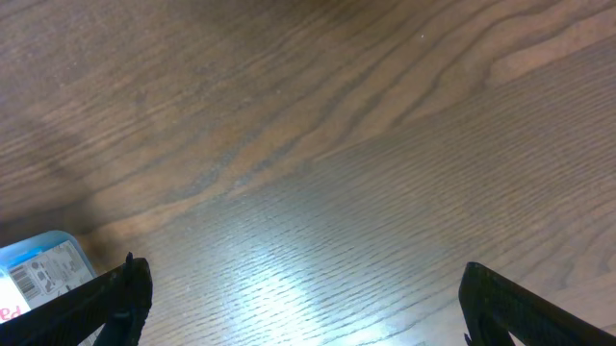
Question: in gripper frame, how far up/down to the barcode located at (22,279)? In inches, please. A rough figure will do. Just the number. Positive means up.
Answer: -3

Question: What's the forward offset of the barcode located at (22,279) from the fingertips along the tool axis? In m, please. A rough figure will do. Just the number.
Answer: 0.08

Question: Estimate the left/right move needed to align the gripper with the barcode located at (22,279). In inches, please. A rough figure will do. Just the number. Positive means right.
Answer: -7

